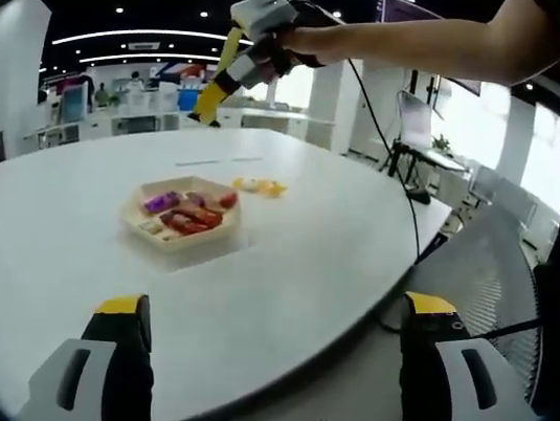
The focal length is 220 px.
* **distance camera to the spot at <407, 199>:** 60.7 cm.
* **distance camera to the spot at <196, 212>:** 33.6 cm.
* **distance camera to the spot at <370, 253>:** 34.1 cm.
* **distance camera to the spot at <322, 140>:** 405.8 cm.
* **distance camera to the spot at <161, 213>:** 33.1 cm.
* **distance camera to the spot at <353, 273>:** 29.3 cm.
